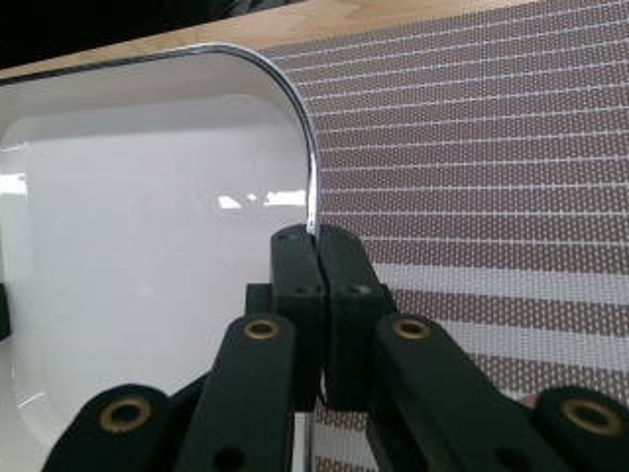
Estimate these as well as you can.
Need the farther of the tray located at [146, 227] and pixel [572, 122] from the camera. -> Pixel [572, 122].
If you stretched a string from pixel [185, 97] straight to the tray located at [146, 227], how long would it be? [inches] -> 1.9 inches.
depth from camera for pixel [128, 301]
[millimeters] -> 153 millimeters.
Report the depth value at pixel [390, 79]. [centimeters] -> 23.6 centimeters.
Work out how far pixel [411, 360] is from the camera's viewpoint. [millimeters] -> 63 millimeters.
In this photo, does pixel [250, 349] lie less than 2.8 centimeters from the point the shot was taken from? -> No.
